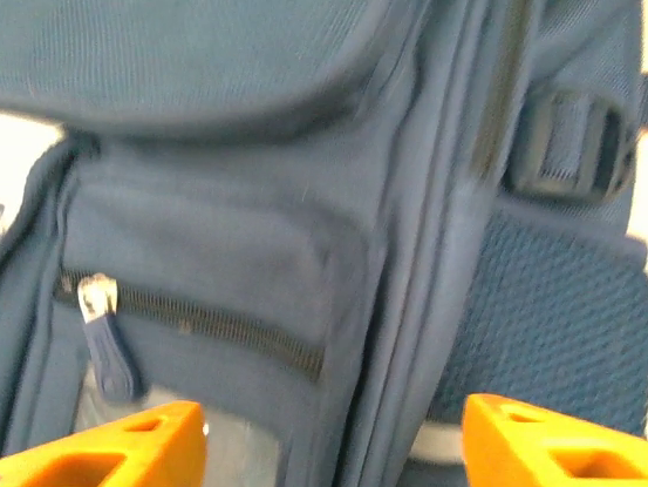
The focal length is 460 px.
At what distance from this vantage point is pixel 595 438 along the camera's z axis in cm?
7.0

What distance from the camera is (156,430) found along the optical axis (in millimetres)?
78

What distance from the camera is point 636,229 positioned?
0.542 ft

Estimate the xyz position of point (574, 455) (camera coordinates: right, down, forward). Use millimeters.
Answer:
(39, 33, 71)

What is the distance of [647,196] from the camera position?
0.166m

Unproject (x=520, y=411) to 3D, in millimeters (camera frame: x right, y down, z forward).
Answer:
(35, 30, 81)

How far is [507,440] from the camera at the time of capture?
0.071 m

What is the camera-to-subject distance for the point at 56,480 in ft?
0.227

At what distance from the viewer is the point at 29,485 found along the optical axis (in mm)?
63

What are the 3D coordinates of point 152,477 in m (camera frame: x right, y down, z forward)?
(-0.026, 0.036, 0.069)

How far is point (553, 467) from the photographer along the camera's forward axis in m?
0.062

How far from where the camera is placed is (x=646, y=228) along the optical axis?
0.164 meters
